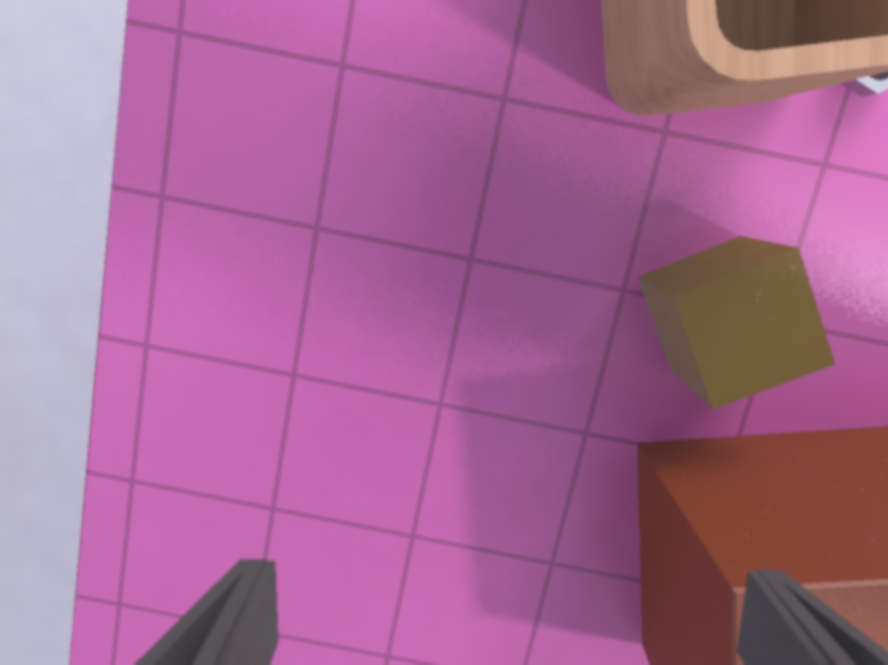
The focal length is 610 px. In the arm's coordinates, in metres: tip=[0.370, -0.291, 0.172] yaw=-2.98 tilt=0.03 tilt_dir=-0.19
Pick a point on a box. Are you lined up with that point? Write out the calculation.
Box: pixel (794, 522)
Going straight down, the gripper lands at: (481, 343)
Gap right in the image ≈ 0.086 m
Gap up in the image ≈ -0.032 m
Image right, in the arm's axes = (cos(yaw), sin(yaw)) = (cos(-2.98), sin(-2.98)) = (-0.987, -0.161)
Image up, in the arm's axes = (-sin(yaw), cos(yaw)) = (0.161, -0.987)
Move = gap right * image right + gap up * image up = 0.086 * (-0.987, -0.161) + (-0.032) * (0.161, -0.987) = (-0.090, 0.018) m
Target = tip + move = (0.370, -0.291) + (-0.090, 0.018) = (0.280, -0.273) m
Distance to move = sqrt((-0.090)^2 + 0.018^2) = 0.092 m
Lined up (within 0.02 m)? 0.092 >= 0.02, so no
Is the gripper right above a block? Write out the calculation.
Block: pixel (737, 318)
Going straight down, the gripper lands at: (481, 343)
Gap right in the image ≈ 0.073 m
Gap up in the image ≈ 0.020 m
Image right, in the arm's axes = (cos(yaw), sin(yaw)) = (cos(-2.98), sin(-2.98)) = (-0.987, -0.161)
Image up, in the arm's axes = (-sin(yaw), cos(yaw)) = (0.161, -0.987)
Move = gap right * image right + gap up * image up = 0.073 * (-0.987, -0.161) + 0.020 * (0.161, -0.987) = (-0.069, -0.031) m
Target = tip + move = (0.370, -0.291) + (-0.069, -0.031) = (0.301, -0.322) m
Distance to move = sqrt((-0.069)^2 + (-0.031)^2) = 0.076 m
Lined up (within 0.02 m)? 0.076 >= 0.02, so no
